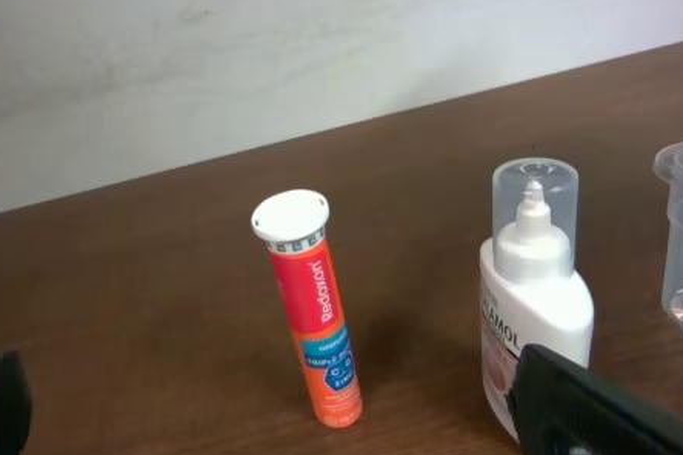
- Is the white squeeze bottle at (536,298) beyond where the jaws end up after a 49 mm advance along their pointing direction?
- yes
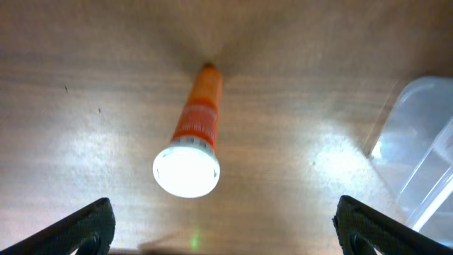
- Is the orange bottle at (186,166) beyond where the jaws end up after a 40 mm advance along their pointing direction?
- no
